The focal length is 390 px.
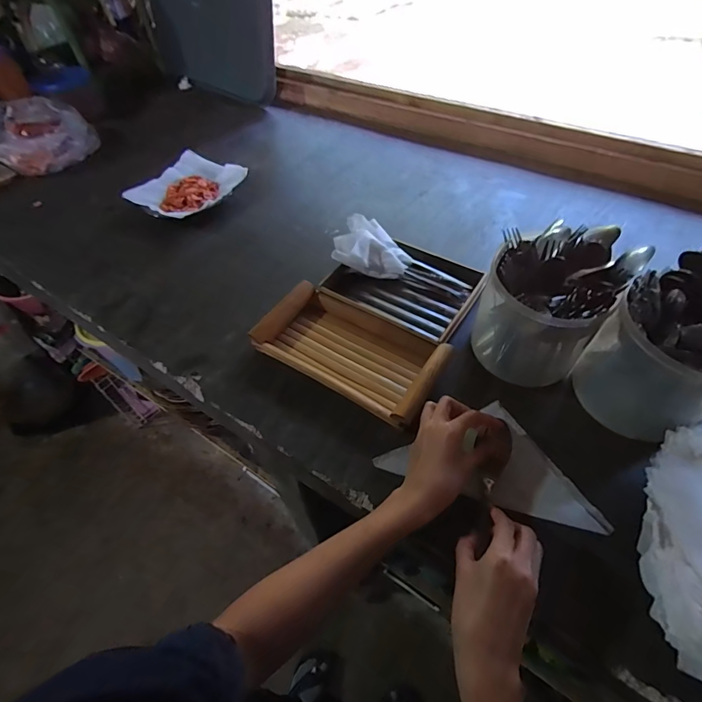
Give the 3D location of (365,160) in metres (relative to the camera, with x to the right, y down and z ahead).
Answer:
(0.033, -0.432, 0.893)

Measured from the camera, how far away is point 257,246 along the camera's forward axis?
690 millimetres

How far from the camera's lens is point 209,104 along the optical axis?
46.23 inches

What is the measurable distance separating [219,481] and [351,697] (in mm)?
766

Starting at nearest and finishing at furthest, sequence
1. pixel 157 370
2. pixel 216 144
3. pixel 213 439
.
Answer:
pixel 157 370
pixel 216 144
pixel 213 439

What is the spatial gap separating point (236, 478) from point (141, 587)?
0.49m

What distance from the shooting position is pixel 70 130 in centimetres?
90.7

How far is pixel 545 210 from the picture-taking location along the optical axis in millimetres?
727

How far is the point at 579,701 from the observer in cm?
69.0

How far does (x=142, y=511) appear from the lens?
1441mm

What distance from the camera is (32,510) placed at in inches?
55.85

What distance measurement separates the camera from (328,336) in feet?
1.85

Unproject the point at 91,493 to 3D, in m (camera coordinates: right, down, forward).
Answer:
(-0.957, 0.524, 1.448)

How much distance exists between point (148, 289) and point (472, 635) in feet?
2.03

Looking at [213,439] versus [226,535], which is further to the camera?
[226,535]

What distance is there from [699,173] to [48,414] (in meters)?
2.12

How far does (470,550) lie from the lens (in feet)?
1.21

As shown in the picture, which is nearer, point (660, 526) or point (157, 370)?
point (660, 526)

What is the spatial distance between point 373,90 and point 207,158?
456 mm

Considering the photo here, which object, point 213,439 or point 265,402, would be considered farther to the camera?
point 213,439

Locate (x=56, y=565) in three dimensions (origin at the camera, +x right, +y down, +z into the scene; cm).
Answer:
(-104.9, 76.5, 139.6)

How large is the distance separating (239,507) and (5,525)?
85.0cm

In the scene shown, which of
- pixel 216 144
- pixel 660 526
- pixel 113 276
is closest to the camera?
pixel 660 526
